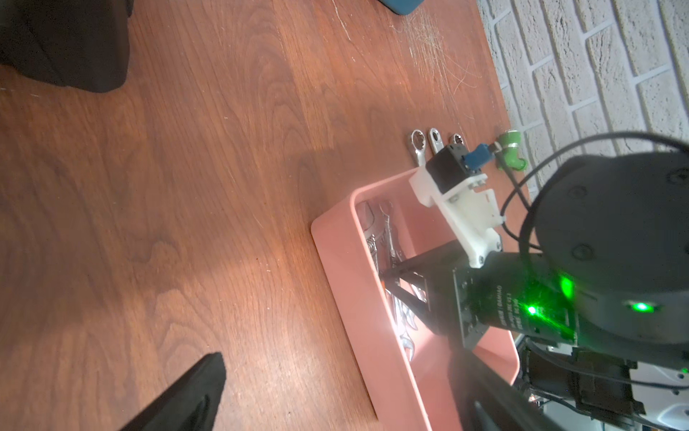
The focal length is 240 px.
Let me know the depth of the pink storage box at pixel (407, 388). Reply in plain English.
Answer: From the viewpoint of this photo, the pink storage box at pixel (407, 388) is 186 mm away.
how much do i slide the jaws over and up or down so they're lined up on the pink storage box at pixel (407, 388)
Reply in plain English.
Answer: Pointing the fingers straight at the pink storage box at pixel (407, 388) calls for a shift of 52 mm to the right and 106 mm down.
